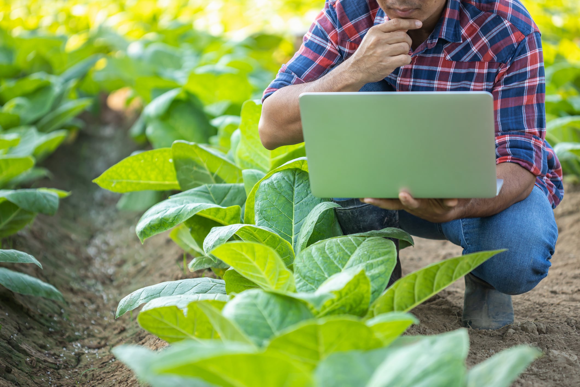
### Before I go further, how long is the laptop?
1 foot

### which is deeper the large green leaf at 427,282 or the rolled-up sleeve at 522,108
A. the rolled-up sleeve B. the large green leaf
A. the rolled-up sleeve

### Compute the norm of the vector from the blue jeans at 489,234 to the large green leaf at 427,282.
1 foot

